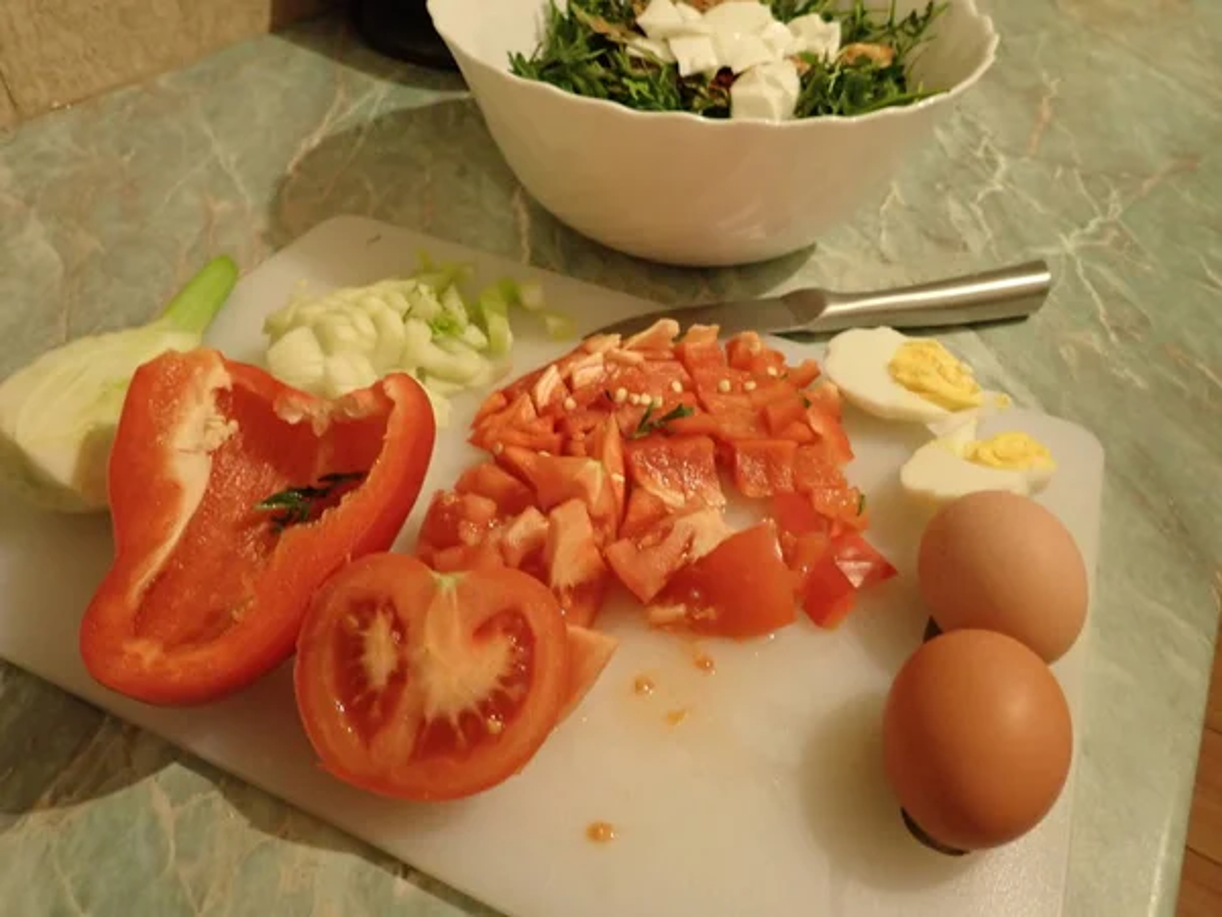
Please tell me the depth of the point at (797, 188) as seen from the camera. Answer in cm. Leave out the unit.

47

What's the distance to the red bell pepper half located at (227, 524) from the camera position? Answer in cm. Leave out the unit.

41

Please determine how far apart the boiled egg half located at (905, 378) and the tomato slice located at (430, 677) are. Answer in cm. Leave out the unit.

19

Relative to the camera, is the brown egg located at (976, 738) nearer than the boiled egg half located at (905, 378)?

yes

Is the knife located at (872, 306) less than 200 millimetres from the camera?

no

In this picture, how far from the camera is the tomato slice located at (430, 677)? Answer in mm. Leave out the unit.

363

